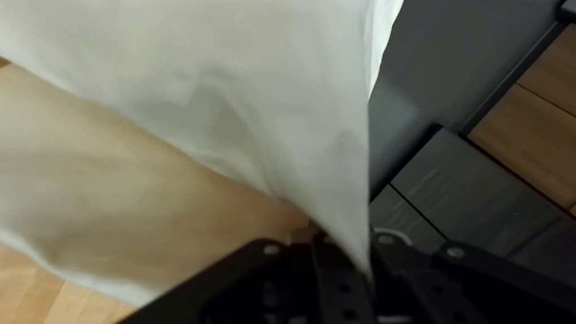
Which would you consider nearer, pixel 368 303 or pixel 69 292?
pixel 368 303

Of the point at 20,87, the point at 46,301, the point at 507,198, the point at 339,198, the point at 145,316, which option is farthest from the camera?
the point at 507,198

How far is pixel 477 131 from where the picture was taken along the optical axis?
83.41 inches

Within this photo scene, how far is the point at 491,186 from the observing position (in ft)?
6.152

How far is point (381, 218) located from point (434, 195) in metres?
0.286

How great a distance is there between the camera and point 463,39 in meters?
1.775

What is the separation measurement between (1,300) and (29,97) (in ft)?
0.681

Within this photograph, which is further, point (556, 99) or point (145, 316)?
point (556, 99)

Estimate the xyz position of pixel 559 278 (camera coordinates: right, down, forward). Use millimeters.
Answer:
(1024, 443, 1614)

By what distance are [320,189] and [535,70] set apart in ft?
7.353

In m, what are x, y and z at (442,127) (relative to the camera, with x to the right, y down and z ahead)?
(0.760, -0.168, 2.102)

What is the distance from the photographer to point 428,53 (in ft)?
5.637

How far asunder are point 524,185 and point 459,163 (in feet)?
0.930

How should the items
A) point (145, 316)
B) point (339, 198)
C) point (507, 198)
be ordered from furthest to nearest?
point (507, 198) → point (339, 198) → point (145, 316)

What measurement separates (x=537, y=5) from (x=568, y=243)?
1016mm

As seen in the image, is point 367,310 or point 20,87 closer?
point 367,310

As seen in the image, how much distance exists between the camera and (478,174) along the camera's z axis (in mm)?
1920

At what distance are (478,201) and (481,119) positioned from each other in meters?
0.465

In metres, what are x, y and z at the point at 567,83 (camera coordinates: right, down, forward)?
(1.227, -0.346, 1.920)

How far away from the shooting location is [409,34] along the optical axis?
62.76 inches

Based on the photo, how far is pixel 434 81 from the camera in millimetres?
1848

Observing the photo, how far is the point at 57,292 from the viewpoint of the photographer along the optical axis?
13.03 inches

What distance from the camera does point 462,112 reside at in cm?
211.6
